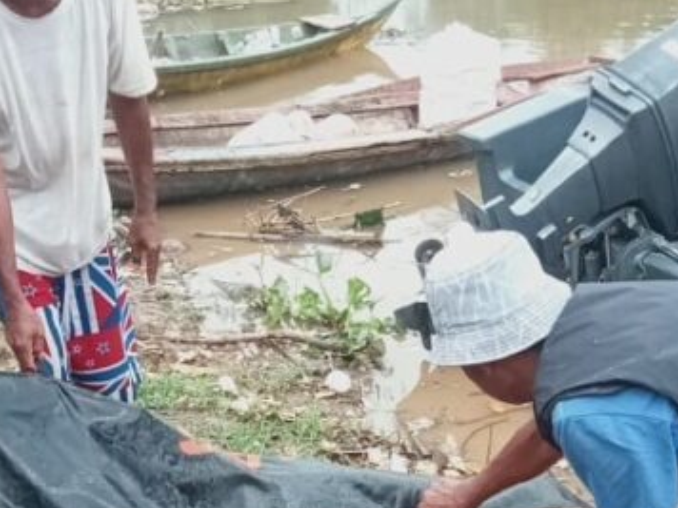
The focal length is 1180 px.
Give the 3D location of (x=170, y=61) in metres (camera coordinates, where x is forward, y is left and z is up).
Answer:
(9.91, 1.40, 1.60)

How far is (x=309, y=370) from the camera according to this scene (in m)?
5.03

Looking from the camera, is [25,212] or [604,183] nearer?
[25,212]

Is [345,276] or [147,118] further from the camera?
[345,276]

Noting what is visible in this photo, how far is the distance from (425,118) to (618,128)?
3.90 metres

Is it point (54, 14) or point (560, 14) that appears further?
point (560, 14)

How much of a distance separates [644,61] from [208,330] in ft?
7.69

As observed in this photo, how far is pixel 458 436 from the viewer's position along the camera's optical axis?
485cm

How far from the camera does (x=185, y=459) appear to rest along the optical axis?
109 inches

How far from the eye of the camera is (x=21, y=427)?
268 cm

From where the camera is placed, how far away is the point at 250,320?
18.9 feet

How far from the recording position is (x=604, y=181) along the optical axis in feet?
14.8

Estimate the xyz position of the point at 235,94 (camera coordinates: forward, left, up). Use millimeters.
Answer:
(10283, 898, 1382)

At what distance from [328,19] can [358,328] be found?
6.92m

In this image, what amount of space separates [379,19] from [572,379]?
9.84 m

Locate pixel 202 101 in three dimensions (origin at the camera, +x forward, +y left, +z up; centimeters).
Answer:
(1010, 116, 129)

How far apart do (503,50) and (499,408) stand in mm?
8280

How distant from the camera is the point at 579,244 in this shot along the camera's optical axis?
452cm

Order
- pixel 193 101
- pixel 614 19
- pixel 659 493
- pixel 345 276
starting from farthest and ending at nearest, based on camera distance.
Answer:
pixel 614 19 → pixel 193 101 → pixel 345 276 → pixel 659 493

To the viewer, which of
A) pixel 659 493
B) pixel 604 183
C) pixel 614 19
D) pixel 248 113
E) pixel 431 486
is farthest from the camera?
pixel 614 19

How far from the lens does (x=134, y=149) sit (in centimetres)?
334

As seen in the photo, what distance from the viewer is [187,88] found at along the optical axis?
32.4 feet

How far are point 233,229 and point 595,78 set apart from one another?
3042mm
